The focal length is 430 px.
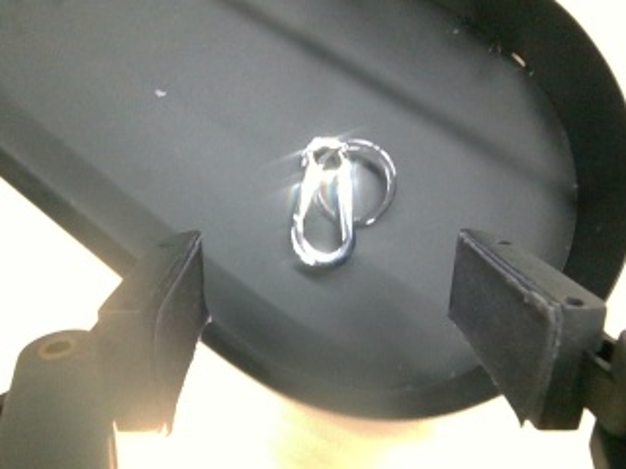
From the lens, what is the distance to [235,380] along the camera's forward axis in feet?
0.495

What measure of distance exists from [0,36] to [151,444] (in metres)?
0.177

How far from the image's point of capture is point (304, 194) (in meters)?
0.160

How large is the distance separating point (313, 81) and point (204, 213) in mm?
67

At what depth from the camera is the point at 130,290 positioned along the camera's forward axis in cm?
7.3

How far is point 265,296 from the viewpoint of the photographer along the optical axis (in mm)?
155

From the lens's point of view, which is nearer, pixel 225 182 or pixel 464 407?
pixel 464 407

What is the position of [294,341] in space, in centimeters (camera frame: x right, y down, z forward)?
(-0.7, 3.8, 15.3)

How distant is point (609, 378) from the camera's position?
6.7 cm

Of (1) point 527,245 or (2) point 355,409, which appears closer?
(2) point 355,409

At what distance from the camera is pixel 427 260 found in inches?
6.17

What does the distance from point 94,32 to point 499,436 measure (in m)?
0.219

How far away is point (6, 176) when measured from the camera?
0.162 meters

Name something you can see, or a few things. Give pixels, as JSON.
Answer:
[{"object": "ring", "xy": [329, 200]}]

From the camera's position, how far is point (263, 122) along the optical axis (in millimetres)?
165

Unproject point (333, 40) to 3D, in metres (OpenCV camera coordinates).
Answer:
(0.008, -0.077, 0.168)

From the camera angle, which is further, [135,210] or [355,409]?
[135,210]

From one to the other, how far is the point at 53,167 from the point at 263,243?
0.295 feet
